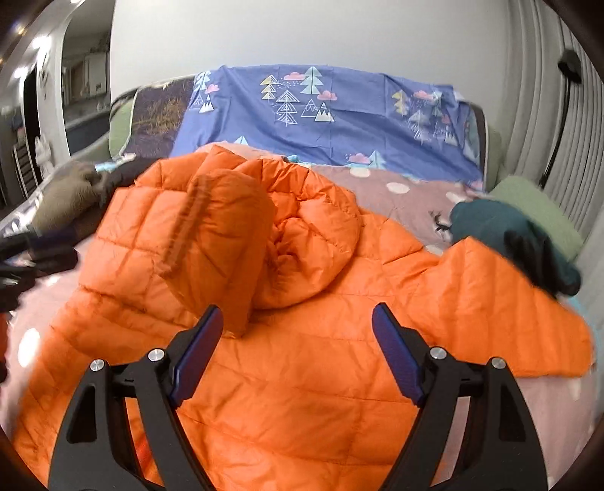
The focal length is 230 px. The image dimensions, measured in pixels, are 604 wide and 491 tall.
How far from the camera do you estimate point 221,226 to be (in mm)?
178

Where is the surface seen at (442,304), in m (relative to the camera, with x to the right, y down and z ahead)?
(0.155, 0.061, 0.211)

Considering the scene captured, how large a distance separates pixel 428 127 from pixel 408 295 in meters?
0.954

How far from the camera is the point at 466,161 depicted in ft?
2.715

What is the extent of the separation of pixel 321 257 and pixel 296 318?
0.237 feet

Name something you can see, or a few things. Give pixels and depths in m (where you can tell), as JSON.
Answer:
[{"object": "dark green garment", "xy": [510, 234]}, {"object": "light green cushion", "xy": [536, 204]}, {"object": "crumpled hood", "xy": [313, 242], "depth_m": 0.269}, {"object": "pink dotted bedcover", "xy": [415, 196], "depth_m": 0.591}, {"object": "orange quilted puffer jacket", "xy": [302, 359], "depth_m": 0.196}, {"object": "blue tree-print sheet", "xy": [321, 117], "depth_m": 0.888}]

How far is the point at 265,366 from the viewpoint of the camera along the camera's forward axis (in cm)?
18.9

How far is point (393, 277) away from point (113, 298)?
337mm

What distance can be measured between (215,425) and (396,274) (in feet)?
0.849

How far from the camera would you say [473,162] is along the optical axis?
82.3 centimetres

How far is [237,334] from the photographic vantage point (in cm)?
19.9

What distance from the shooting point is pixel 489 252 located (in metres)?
0.233

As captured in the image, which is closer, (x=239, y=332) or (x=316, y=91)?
(x=239, y=332)

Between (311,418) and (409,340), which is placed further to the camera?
(311,418)

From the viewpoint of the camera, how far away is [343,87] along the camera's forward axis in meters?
0.840

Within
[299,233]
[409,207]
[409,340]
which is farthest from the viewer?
[409,207]

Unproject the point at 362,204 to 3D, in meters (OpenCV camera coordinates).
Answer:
(0.162, -0.111, 0.573)

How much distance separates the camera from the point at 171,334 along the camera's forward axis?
19.1cm
